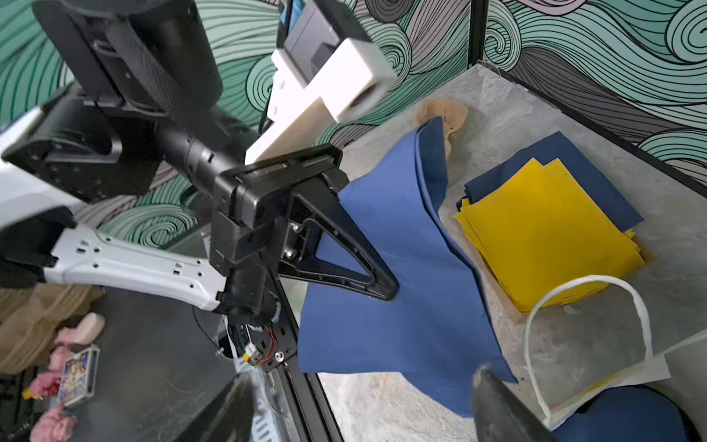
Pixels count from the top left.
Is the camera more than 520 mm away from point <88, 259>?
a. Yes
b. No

b

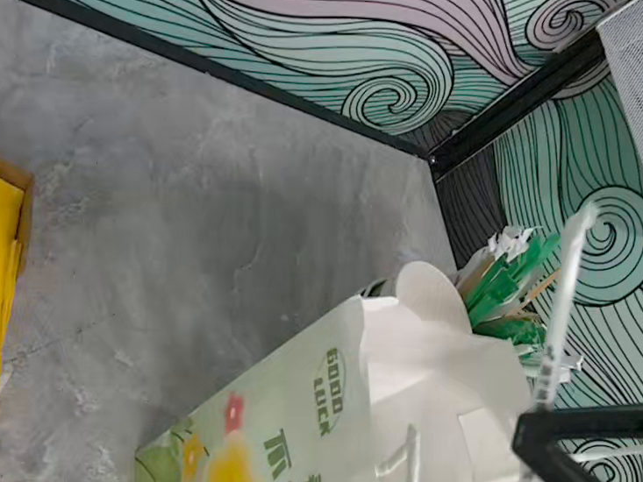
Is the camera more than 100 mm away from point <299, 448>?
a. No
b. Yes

b

